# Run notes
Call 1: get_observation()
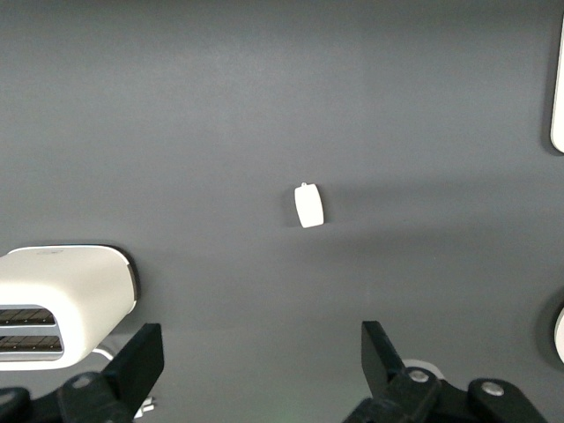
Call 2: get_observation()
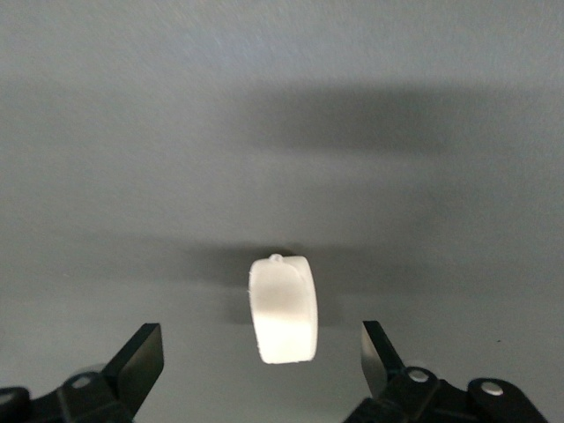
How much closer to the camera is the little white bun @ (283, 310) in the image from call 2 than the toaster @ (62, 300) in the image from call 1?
0.238 m
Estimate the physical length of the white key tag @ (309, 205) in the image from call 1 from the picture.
0.067 m
